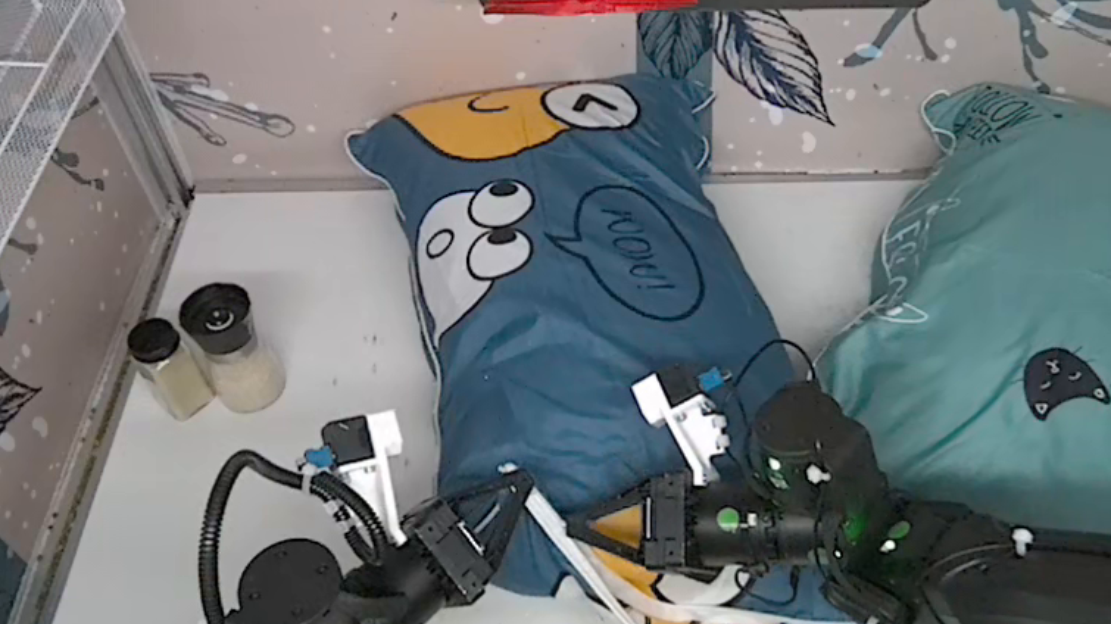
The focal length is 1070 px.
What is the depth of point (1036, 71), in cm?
118.4
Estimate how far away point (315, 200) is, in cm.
123.0
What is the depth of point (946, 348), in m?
0.911
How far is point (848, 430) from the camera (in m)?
0.650
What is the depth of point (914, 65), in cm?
118.2
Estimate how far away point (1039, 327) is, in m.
0.899
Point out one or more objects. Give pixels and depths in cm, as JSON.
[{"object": "small black-lid spice jar", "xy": [153, 343], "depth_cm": 98.4}, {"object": "large black-lid spice jar", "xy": [217, 315], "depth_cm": 97.1}]
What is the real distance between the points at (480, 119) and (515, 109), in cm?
3.9
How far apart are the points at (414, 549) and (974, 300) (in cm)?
51.6
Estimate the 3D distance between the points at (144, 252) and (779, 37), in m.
0.761
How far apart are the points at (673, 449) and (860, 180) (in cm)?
62.0
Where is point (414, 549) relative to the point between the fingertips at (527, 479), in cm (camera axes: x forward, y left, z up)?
-7.0, 6.7, -3.3
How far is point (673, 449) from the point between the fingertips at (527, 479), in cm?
10.9
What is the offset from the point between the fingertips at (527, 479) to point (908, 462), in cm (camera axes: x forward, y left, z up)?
9.8, -30.0, -0.6
